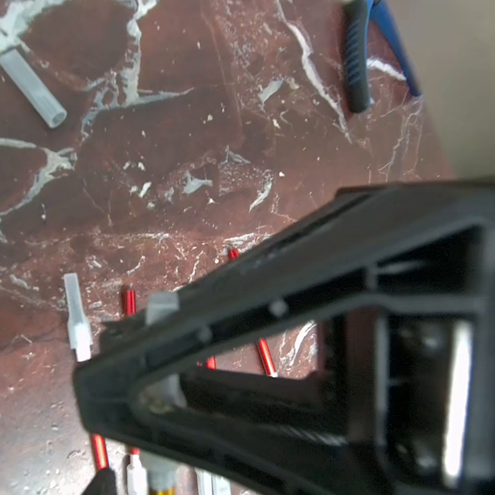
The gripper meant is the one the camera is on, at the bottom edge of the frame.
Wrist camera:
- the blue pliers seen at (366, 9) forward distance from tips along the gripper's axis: 33.4 centimeters.
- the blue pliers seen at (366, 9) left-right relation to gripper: Right.
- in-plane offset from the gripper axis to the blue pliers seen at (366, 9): 16.0 centimeters right; 16.5 centimeters up.
